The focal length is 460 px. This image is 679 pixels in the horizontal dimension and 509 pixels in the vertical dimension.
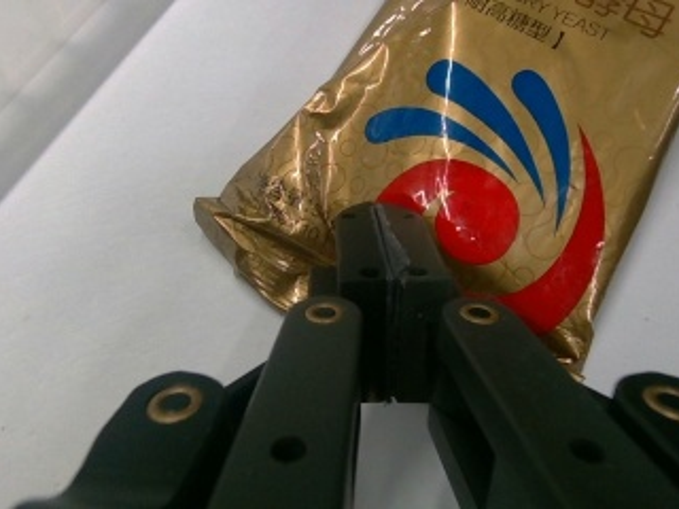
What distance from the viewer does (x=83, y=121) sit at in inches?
5.67

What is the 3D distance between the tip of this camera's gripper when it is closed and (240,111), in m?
0.07

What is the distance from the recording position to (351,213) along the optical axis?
0.314 feet

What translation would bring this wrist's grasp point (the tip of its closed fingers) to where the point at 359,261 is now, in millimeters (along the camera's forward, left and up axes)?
(-31, 7, 1)

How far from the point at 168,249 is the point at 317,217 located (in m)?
0.05

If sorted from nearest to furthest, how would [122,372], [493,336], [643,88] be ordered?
[493,336], [643,88], [122,372]

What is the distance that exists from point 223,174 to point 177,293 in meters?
0.04

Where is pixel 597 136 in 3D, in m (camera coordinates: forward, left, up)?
(0.088, -0.050, 0.023)

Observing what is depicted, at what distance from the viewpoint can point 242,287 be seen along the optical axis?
0.383 feet

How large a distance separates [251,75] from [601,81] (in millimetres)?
102

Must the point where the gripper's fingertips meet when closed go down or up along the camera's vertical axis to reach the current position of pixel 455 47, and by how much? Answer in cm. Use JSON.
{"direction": "up", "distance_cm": 4.4}

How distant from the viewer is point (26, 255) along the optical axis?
12.5cm

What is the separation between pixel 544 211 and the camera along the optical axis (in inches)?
3.45

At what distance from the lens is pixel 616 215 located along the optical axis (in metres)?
0.09

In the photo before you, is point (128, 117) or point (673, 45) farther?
point (128, 117)

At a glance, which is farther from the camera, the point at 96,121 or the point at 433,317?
the point at 96,121

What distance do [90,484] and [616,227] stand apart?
93 millimetres

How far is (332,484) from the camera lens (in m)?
0.04

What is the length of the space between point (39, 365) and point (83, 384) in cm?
1.3

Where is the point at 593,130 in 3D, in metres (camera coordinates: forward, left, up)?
(0.088, -0.049, 0.024)

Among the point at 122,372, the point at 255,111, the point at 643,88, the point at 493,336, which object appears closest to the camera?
the point at 493,336

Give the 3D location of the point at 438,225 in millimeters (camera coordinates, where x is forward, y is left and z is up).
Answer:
(92, -20, 6)

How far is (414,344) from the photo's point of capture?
76 millimetres

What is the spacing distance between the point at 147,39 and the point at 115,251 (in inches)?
3.18

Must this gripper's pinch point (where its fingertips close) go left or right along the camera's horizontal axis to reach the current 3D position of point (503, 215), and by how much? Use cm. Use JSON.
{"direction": "right", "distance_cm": 2.1}

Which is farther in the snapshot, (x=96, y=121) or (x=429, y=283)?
(x=96, y=121)

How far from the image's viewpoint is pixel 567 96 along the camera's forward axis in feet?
0.29
